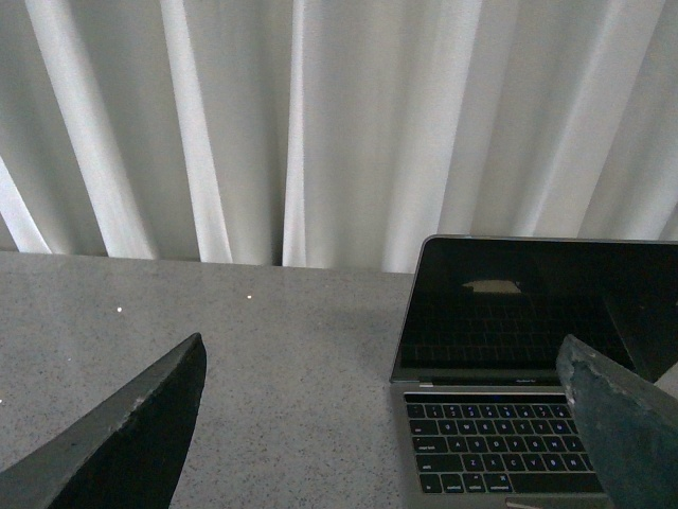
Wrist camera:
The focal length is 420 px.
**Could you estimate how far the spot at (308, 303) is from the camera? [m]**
0.57m

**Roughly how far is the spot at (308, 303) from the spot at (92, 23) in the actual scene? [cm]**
41cm

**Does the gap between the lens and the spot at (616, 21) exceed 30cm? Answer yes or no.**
yes

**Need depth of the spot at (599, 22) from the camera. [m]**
0.46m

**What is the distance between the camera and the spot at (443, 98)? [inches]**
19in

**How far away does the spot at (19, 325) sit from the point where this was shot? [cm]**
51cm

